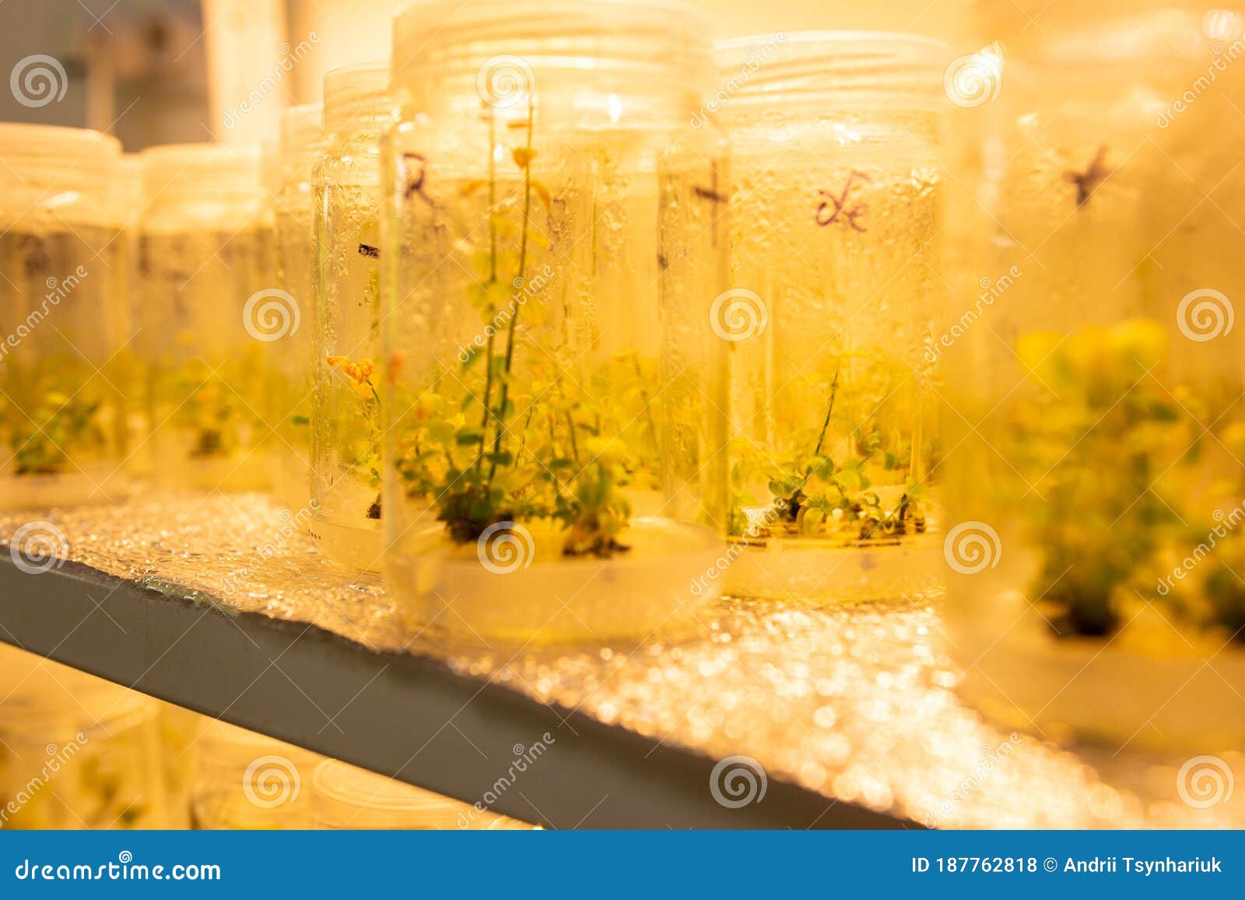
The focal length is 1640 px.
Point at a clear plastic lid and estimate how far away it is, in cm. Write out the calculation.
Pixel: (832, 68)
Endpoints: (717, 66), (944, 68)
Size in pixels = √((944 − 717)² + (68 − 66)²) = 227 px
Real size ≈ 5.6 cm
Distance = focal length × real size / size in pixels = 1640 × 5.6 / 227 = 40.5 cm
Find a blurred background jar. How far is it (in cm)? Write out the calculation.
Pixel: (834, 311)
Endpoints: (829, 595), (834, 33)
Size in pixels = √((834 − 829)² + (595 − 33)²) = 562 px
Real size ≈ 13.9 cm
Distance = focal length × real size / size in pixels = 1640 × 13.9 / 562 = 40.6 cm
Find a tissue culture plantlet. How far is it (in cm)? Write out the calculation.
Pixel: (526, 391)
Endpoints: (485, 107), (563, 551)
Size in pixels = √((563 − 485)² + (551 − 107)²) = 451 px
Real size ≈ 9.9 cm
Distance = focal length × real size / size in pixels = 1640 × 9.9 / 451 = 36.0 cm
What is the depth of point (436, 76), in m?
0.368
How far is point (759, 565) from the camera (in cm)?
39.5
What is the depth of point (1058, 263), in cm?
32.1
